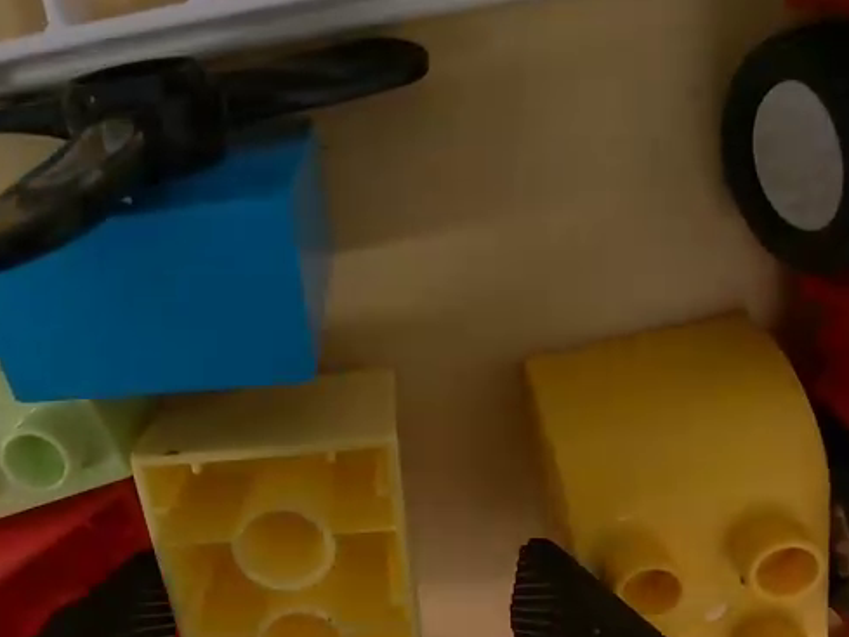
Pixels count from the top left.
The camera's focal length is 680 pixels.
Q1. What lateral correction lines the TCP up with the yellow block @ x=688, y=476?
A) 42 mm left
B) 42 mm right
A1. B

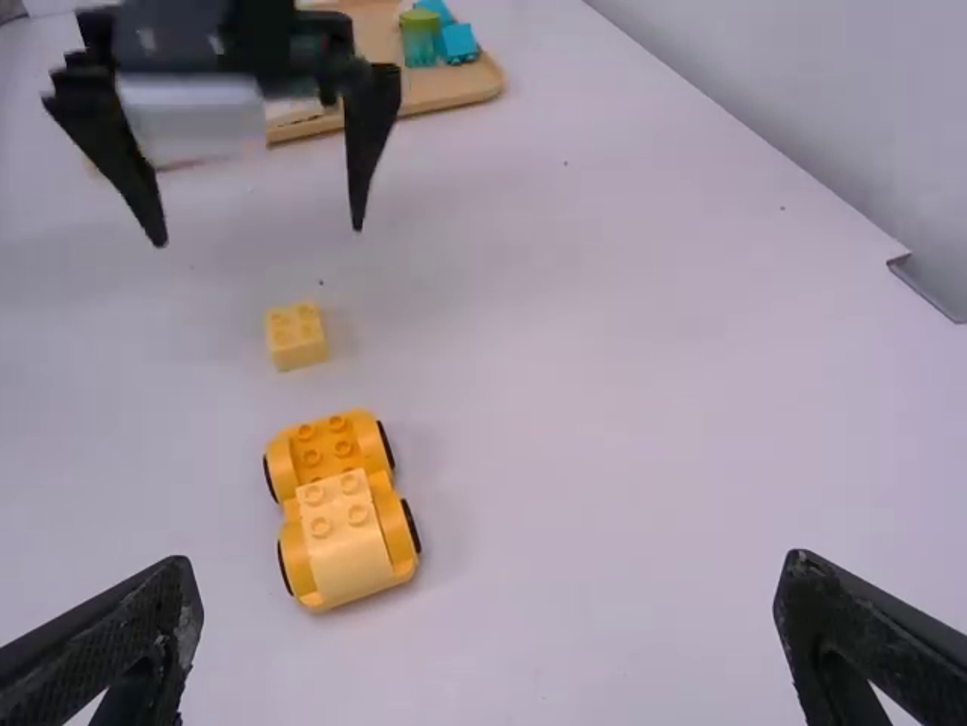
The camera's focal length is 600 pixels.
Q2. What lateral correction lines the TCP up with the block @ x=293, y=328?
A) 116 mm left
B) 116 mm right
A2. A

